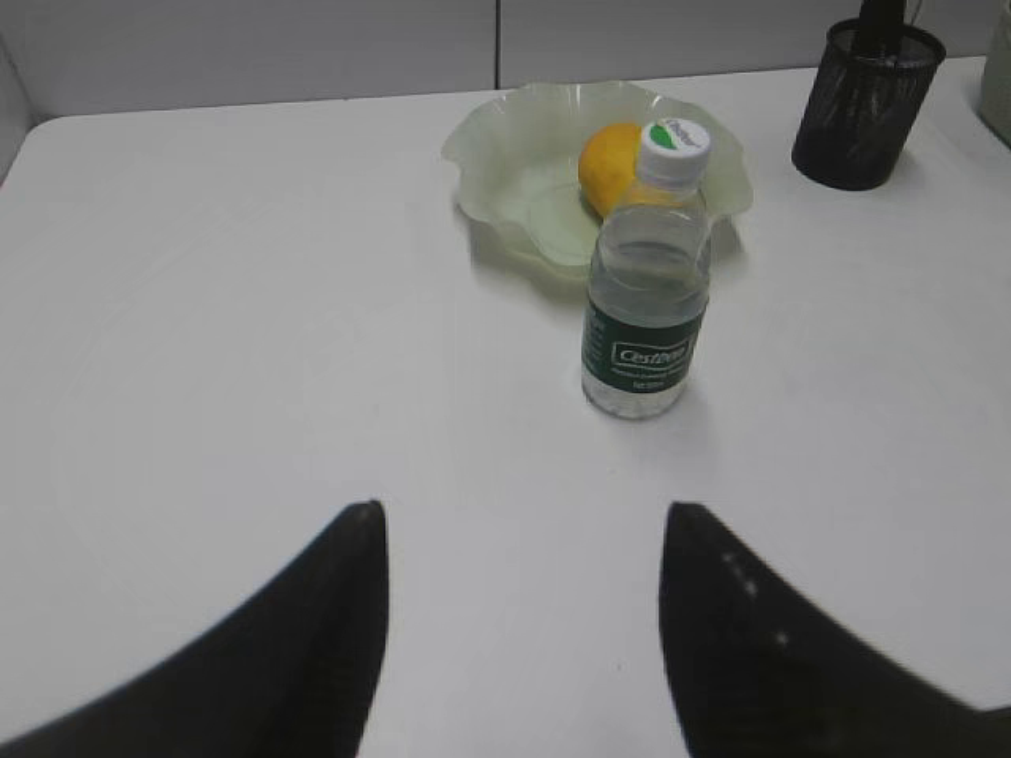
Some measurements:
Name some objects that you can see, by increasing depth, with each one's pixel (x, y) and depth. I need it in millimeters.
1. clear plastic water bottle: [648, 288]; 376 mm
2. orange fruit: [607, 160]; 540 mm
3. black mesh pen holder: [861, 111]; 564 mm
4. pale green bowl: [517, 153]; 593 mm

